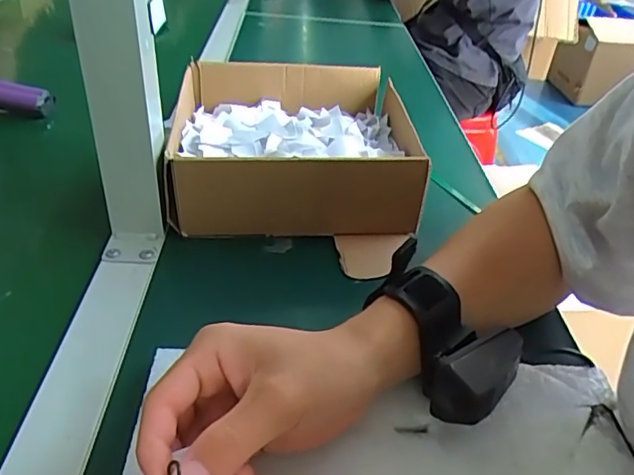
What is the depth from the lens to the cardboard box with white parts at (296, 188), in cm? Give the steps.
Opposite edges: (163, 170), (431, 170)
Real size across the line of sight ≈ 25.3 cm
Apparent size = 431 - 163 = 268 px
Focal length ≈ 550 px
Depth = focal length × real size / apparent size = 550 × 25.3 / 268 = 51.9 cm
